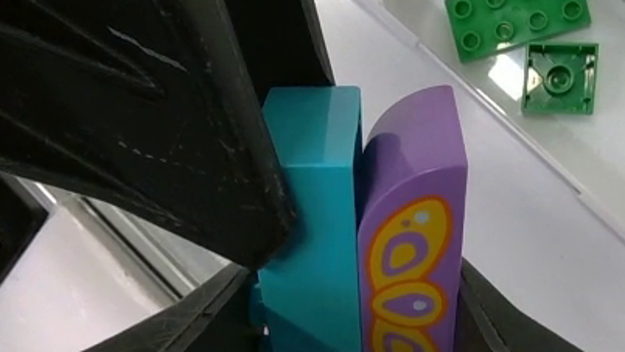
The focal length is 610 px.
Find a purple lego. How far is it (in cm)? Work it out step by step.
Location: (414, 172)
Opposite edges: (358, 238), (461, 245)
Size in pixels = √((461 − 358)² + (245 − 238)²) = 103 px
Real size ≈ 1.9 cm
Distance from the camera = focal length × real size / size in pixels = 610 × 1.9 / 103 = 11.3 cm
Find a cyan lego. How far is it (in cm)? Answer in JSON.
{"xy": [310, 288], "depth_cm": 11.8}
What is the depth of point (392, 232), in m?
0.110
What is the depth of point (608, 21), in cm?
28.9
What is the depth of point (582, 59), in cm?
27.6
